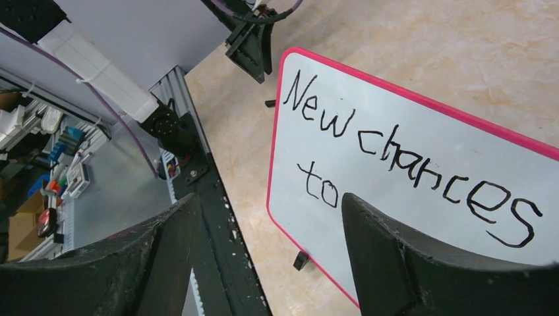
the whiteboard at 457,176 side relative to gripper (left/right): Right.
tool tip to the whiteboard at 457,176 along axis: 51 mm.
